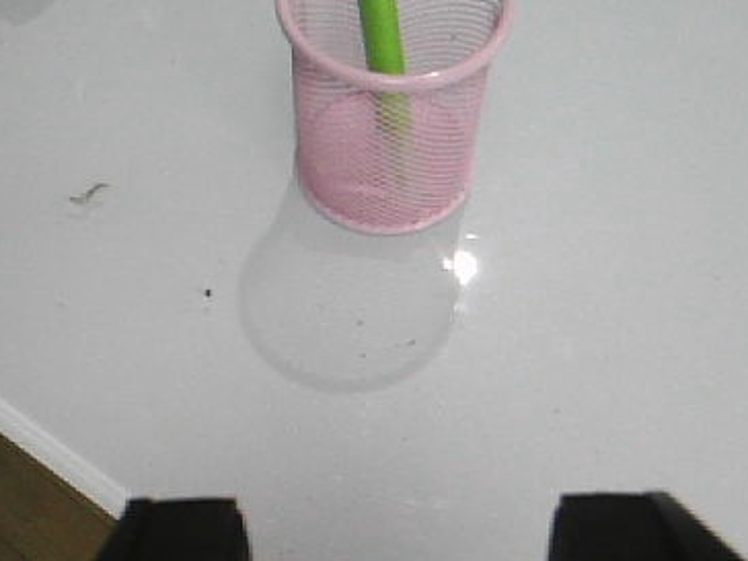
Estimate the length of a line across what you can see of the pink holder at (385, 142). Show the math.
Actual span ≈ 7.4 cm
Edges: (295, 87), (491, 63)
Span in pixels = √((491 - 295)² + (87 - 63)²) = 197 px
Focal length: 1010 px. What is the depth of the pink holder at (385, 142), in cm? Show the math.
Distance from the camera = focal length · actual span / span in pixels = 1010 · 7.4 / 197 = 37.9 cm
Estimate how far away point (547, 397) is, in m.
0.406
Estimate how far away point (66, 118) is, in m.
0.470
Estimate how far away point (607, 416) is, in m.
0.404
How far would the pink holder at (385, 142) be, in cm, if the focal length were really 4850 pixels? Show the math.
Distance from the camera = focal length · actual span / span in pixels = 4850 · 7.4 / 197 = 182.2 cm
